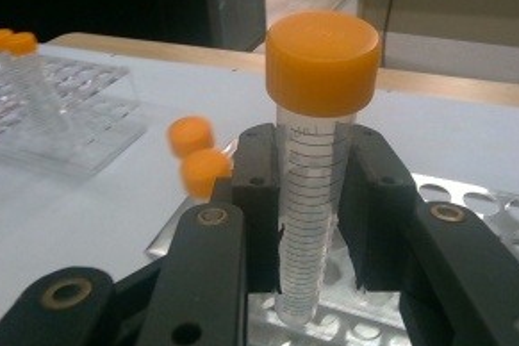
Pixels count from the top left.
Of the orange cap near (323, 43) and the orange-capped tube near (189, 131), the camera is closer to the orange cap.
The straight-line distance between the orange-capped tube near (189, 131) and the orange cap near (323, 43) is 5 in.
